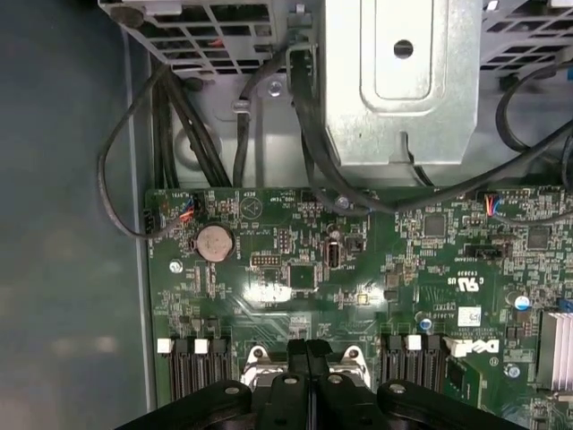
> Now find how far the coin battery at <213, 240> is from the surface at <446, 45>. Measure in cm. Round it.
~14 cm
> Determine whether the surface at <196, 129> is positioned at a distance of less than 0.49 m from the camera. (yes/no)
Yes
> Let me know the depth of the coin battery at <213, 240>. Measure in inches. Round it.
Approximately 8 in.
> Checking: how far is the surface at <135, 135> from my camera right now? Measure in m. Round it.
The surface at <135, 135> sits about 0.19 m away.
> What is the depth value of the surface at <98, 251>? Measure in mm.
Somewhere near 158 mm.
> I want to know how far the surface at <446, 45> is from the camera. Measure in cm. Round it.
Its depth is about 11 cm.
